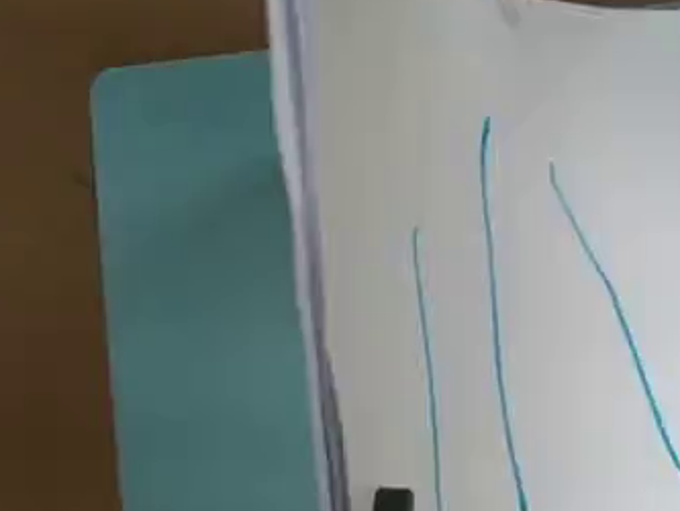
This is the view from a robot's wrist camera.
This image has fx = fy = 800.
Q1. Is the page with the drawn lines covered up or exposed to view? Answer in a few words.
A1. Exposed to view

Q2. Farther one, point [309, 3] or point [121, 393]? Reply in plain English.
A2. Between point [309, 3] and point [121, 393], the more distant from the lens is point [121, 393].

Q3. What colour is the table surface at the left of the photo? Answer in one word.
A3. Brown

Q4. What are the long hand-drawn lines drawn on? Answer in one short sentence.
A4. They are drawn on a white sheet of paper.

